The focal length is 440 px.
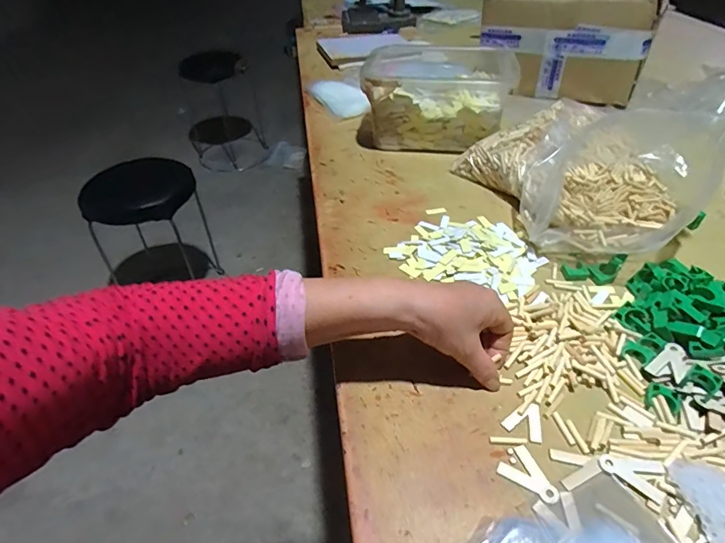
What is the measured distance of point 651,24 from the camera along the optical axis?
0.741 meters

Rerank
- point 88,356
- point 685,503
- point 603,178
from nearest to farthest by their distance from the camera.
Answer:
point 88,356
point 685,503
point 603,178

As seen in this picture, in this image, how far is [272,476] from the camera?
1.041 meters

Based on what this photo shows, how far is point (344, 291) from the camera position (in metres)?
0.344

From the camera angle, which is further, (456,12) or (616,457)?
(456,12)

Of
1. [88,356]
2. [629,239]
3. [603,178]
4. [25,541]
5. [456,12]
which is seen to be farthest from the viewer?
[456,12]

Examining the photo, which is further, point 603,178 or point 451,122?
point 451,122

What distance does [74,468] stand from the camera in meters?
0.993

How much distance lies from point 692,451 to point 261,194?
1.644 metres

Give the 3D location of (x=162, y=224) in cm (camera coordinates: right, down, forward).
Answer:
(-76.4, -18.0, 168.5)

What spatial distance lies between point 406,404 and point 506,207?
0.343m

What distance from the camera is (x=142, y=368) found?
325 mm

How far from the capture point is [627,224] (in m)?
0.536

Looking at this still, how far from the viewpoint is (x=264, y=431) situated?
1098 mm

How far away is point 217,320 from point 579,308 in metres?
0.360

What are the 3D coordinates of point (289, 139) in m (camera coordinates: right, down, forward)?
(-0.338, -0.613, 2.054)

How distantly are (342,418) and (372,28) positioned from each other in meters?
1.141

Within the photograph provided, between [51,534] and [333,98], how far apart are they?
1.074 metres

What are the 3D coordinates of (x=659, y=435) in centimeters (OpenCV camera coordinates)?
(24.0, 13.3, 35.9)

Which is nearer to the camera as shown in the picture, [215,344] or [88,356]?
[88,356]

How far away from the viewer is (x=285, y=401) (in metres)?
1.129

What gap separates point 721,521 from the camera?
0.305m

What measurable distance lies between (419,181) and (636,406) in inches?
16.05
